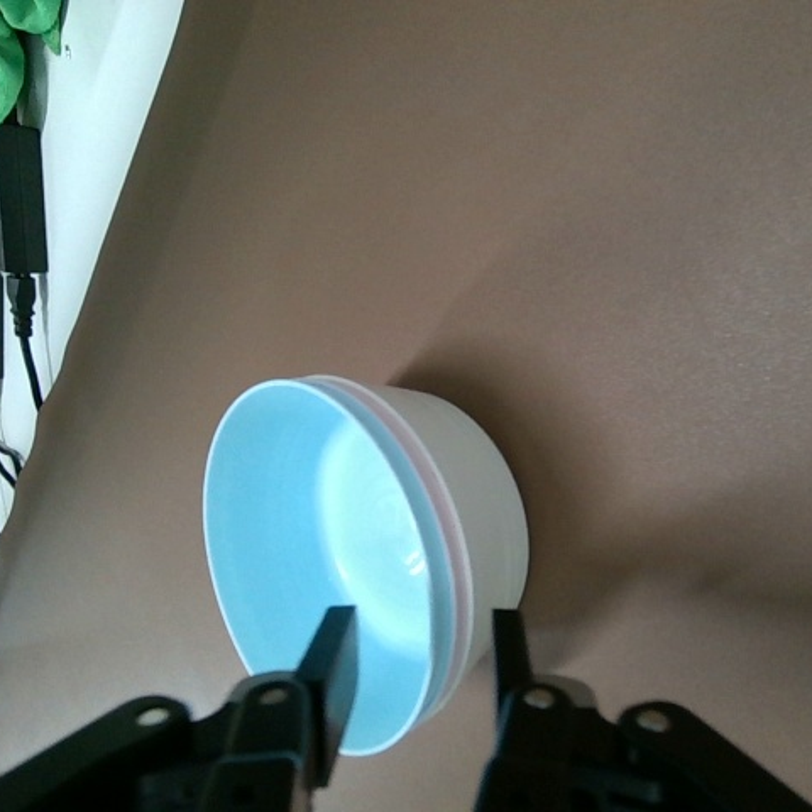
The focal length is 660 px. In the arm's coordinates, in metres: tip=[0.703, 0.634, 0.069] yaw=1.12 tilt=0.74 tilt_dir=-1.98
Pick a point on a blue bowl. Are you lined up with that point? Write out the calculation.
Blue bowl: at (315, 559)
Spot straight below the gripper: (574, 567)
Offset right in the picture ≈ -0.106 m
Offset up in the picture ≈ -0.016 m
Picture right, in the arm's axes = (cos(yaw), sin(yaw)) = (cos(1.12), sin(1.12)) = (0.436, 0.900)
Picture up, in the arm's axes = (-sin(yaw), cos(yaw)) = (-0.900, 0.436)
Move = offset right × picture right + offset up × picture up = -0.106 × (0.436, 0.900) + (-0.016) × (-0.900, 0.436) = (-0.032, -0.102) m
Target = tip + move = (0.703, 0.634) + (-0.032, -0.102) = (0.671, 0.532) m
Length of the move = √((-0.032)² + (-0.102)²) = 0.107 m
Lined up (within 0.02 m)? 0.107 ≥ 0.02, so no
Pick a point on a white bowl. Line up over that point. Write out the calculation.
White bowl: at (474, 472)
Spot straight below the gripper: (574, 567)
Offset right in the picture ≈ -0.020 m
Offset up in the picture ≈ 0.034 m
Picture right, in the arm's axes = (cos(yaw), sin(yaw)) = (cos(1.12), sin(1.12)) = (0.436, 0.900)
Picture up, in the arm's axes = (-sin(yaw), cos(yaw)) = (-0.900, 0.436)
Move = offset right × picture right + offset up × picture up = -0.020 × (0.436, 0.900) + 0.034 × (-0.900, 0.436) = (-0.039, -0.003) m
Target = tip + move = (0.703, 0.634) + (-0.039, -0.003) = (0.664, 0.631) m
Length of the move = √((-0.039)² + (-0.003)²) = 0.039 m
Lined up to begin with (within 0.02 m)? 0.039 ≥ 0.02, so no
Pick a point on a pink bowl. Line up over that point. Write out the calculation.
Pink bowl: at (445, 518)
Spot straight below the gripper: (574, 567)
Offset right in the picture ≈ -0.011 m
Offset up in the picture ≈ 0.026 m
Picture right, in the arm's axes = (cos(yaw), sin(yaw)) = (cos(1.12), sin(1.12)) = (0.436, 0.900)
Picture up, in the arm's axes = (-sin(yaw), cos(yaw)) = (-0.900, 0.436)
Move = offset right × picture right + offset up × picture up = -0.011 × (0.436, 0.900) + 0.026 × (-0.900, 0.436) = (-0.028, 0.001) m
Target = tip + move = (0.703, 0.634) + (-0.028, 0.001) = (0.675, 0.635) m
Length of the move = √((-0.028)² + 0.001²) = 0.028 m
Lined up to begin with (within 0.02 m)? 0.028 ≥ 0.02, so no
